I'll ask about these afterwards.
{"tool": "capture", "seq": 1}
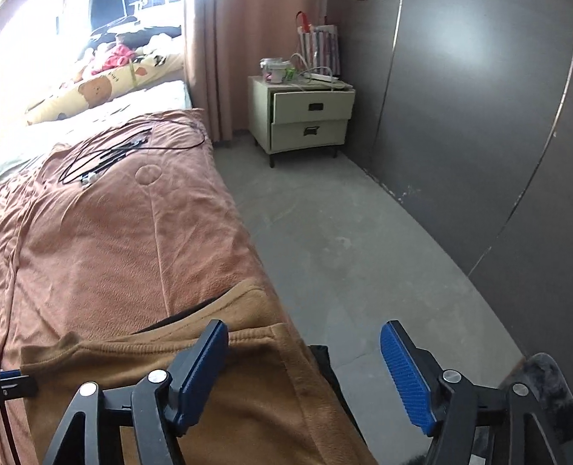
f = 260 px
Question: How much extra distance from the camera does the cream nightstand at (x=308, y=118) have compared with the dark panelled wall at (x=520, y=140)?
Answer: About 653 millimetres.

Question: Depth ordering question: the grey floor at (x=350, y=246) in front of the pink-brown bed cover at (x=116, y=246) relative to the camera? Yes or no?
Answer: No.

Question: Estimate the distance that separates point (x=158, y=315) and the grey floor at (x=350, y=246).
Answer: About 907 millimetres.

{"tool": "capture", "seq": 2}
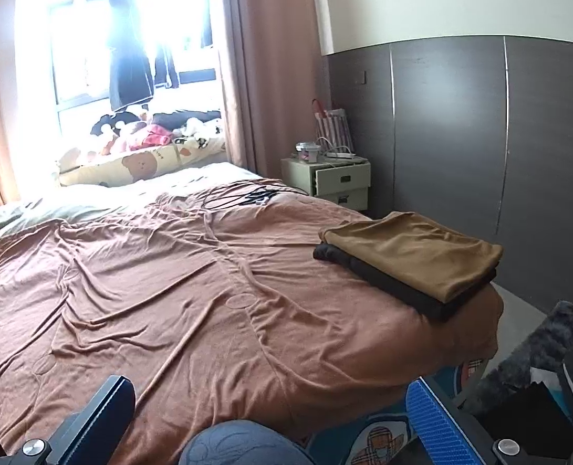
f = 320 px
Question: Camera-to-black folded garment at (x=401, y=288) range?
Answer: About 490 millimetres.

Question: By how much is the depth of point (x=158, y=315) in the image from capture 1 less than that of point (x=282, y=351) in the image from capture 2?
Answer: 99 millimetres.

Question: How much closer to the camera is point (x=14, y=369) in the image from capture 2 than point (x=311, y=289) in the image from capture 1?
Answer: 581 millimetres.

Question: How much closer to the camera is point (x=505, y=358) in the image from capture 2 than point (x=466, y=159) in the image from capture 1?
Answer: 142 millimetres.

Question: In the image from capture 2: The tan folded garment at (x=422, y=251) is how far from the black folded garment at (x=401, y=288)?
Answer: About 119 millimetres.

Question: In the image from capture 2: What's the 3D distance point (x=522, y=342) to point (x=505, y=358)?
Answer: About 134 millimetres.

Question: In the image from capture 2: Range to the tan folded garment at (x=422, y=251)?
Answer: About 571 millimetres.

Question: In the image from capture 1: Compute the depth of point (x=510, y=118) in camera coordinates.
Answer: About 718 millimetres.

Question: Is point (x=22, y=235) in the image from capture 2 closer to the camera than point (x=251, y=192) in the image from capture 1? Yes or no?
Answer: Yes.

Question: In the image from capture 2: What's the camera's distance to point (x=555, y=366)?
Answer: About 750 millimetres.

